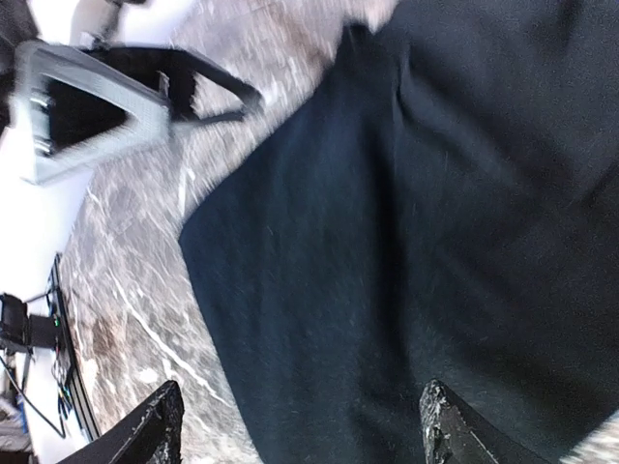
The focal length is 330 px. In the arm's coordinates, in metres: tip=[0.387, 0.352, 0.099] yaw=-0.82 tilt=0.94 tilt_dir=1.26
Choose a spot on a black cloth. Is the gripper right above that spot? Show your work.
Black cloth: pixel (418, 232)
Spot straight below the gripper: (387, 376)
Offset right in the picture ≈ 0.022 m
Offset up in the picture ≈ 0.072 m
Picture right, in the arm's axes = (cos(yaw), sin(yaw)) = (cos(-0.82), sin(-0.82)) = (0.682, -0.731)
Picture up, in the arm's axes = (-sin(yaw), cos(yaw)) = (0.731, 0.682)
Move = offset right × picture right + offset up × picture up = 0.022 × (0.682, -0.731) + 0.072 × (0.731, 0.682) = (0.068, 0.033) m
New position = tip + move = (0.387, 0.352) + (0.068, 0.033) = (0.455, 0.385) m
Distance to move = √(0.068² + 0.033²) = 0.076 m
Lined up (within 0.02 m)? 0.076 ≥ 0.02, so no
